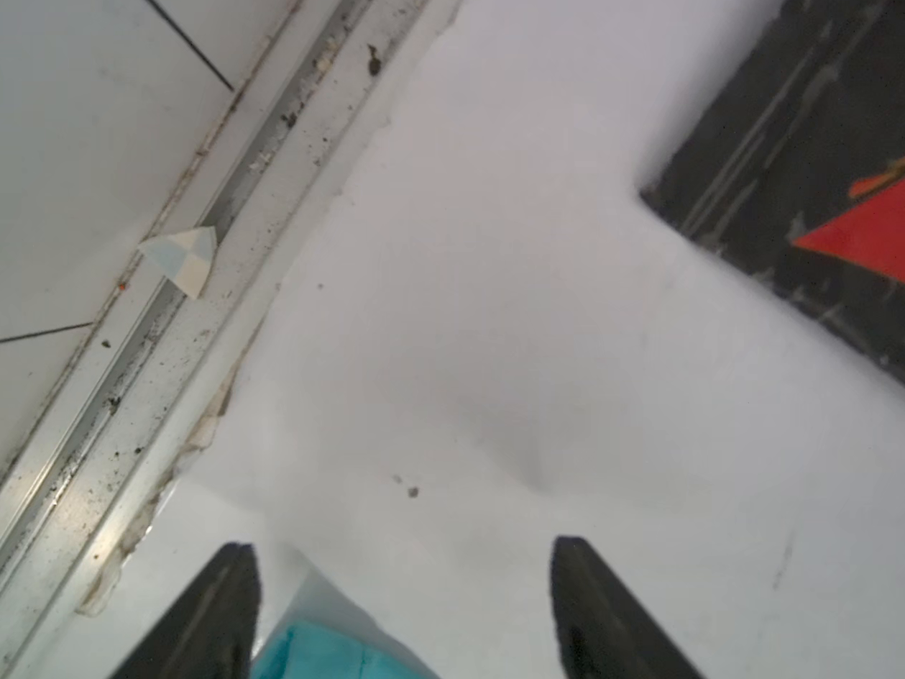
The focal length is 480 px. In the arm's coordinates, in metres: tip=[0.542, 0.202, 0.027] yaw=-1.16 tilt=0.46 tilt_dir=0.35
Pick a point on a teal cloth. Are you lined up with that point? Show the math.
Teal cloth: at (316, 673)
Where the gripper would land: (380, 525)
Offset right in the picture ≈ -0.014 m
Offset up in the picture ≈ -0.031 m
Picture right, in the arm's axes = (cos(yaw), sin(yaw)) = (cos(-1.16), sin(-1.16)) = (0.399, -0.917)
Picture up, in the arm's axes = (-sin(yaw), cos(yaw)) = (0.917, 0.399)
Move = offset right · picture right + offset up · picture up = -0.014 · (0.399, -0.917) + (-0.031) · (0.917, 0.399) = (-0.034, 0.000) m
Goal = tip + move = (0.542, 0.202) + (-0.034, 0.000) = (0.508, 0.202) m
Length of the move = √((-0.034)² + 0.000²) = 0.034 m
Lined up (within 0.02 m)? 0.034 ≥ 0.02, so no
